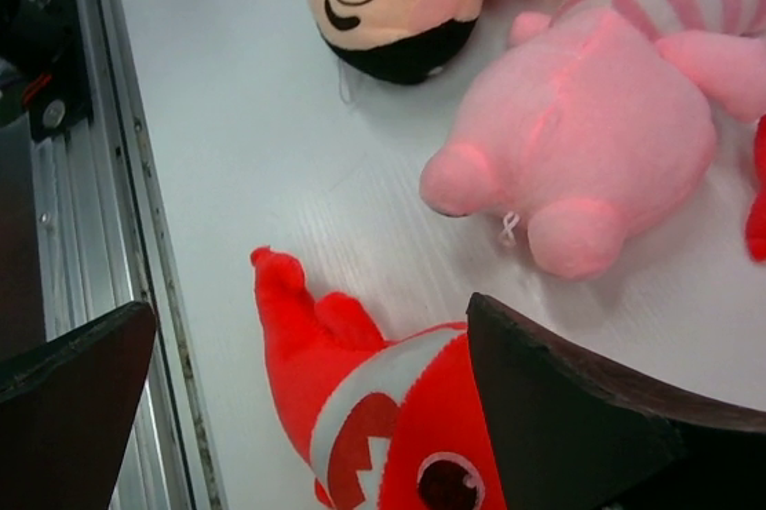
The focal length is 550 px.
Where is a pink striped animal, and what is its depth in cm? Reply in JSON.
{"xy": [583, 137], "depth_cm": 22.6}
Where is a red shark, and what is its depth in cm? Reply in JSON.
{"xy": [382, 415], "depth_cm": 20.8}
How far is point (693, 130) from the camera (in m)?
0.227
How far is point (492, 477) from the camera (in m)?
0.182
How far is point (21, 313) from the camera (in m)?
0.453
